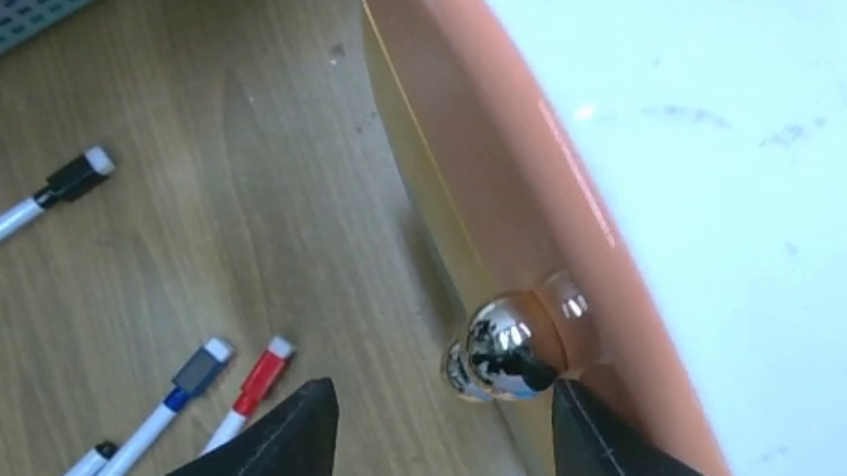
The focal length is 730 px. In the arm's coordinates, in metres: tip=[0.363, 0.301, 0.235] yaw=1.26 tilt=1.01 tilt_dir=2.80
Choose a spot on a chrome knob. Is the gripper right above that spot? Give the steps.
Chrome knob: at (504, 355)
Going straight down, the gripper lands at: (441, 399)
Offset right in the image ~ 0.012 m
Offset up in the image ~ 0.008 m
Image right, in the arm's axes = (cos(yaw), sin(yaw)) = (cos(1.26), sin(1.26)) = (0.306, 0.952)
Image up, in the arm's axes = (-sin(yaw), cos(yaw)) = (-0.952, 0.306)
Move = offset right * image right + offset up * image up = 0.012 * (0.306, 0.952) + 0.008 * (-0.952, 0.306) = (-0.004, 0.014) m
New position = tip + move = (0.363, 0.301) + (-0.004, 0.014) = (0.359, 0.315) m
Distance to move = sqrt((-0.004)**2 + 0.014**2) = 0.015 m
Lined up (within 0.02 m)? 0.015 < 0.02, so yes
